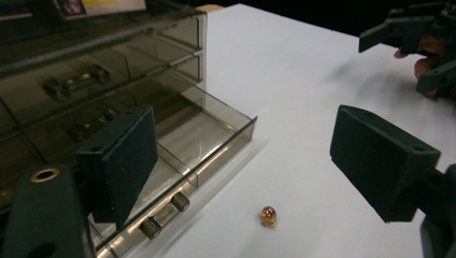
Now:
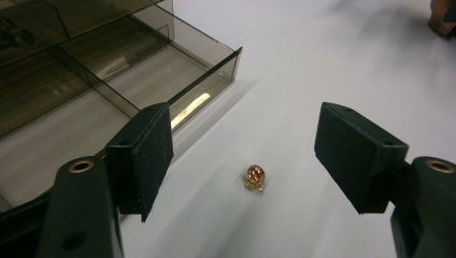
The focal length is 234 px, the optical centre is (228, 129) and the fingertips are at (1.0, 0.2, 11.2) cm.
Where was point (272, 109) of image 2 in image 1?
[282, 162]
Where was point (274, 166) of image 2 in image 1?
[285, 207]
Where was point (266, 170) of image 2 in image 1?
[278, 210]
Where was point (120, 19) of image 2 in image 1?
[173, 97]
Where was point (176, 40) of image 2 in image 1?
[207, 108]
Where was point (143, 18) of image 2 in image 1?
[186, 95]
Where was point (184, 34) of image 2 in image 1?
[213, 105]
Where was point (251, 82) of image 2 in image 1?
[264, 140]
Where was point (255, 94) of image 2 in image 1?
[268, 150]
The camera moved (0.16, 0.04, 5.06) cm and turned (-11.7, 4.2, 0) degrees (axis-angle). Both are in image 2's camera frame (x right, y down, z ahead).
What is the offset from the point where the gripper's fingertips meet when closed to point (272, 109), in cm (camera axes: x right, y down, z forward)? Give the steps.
In image 1: (282, 162)
Lens distortion: small
With the camera's turn undone = (282, 162) rotated by (11.7, -4.2, 0) degrees = (264, 114)
Shift in x = 264 - 272 = -8 px, too small to triangulate
Depth ≈ 17.4 cm
Right of the camera = (x - centre x) · depth / focal length = (272 - 228) · 17.4 / 234 = 3.3 cm
Down from the camera = (y - centre y) · depth / focal length = (109 - 129) · 17.4 / 234 = -1.5 cm
From the fingertips = (right, down, depth) - fingertips = (3.3, -1.5, 17.4) - (1.0, 0.2, 11.2) = (2.3, -1.7, 6.2) cm
Between the fingers? no
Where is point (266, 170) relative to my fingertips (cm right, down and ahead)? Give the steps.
In image 1: (278, 210)
Lens distortion: small, but the parallax is too slight for a reliable depth
Depth ≈ 14.2 cm
Right of the camera = (x - centre x) · depth / focal length = (266 - 228) · 14.2 / 234 = 2.3 cm
Down from the camera = (y - centre y) · depth / focal length = (170 - 129) · 14.2 / 234 = 2.5 cm
From the fingertips = (right, down, depth) - fingertips = (2.3, 2.5, 14.2) - (1.0, 0.2, 11.2) = (1.3, 2.3, 3.0) cm
Between the fingers? no
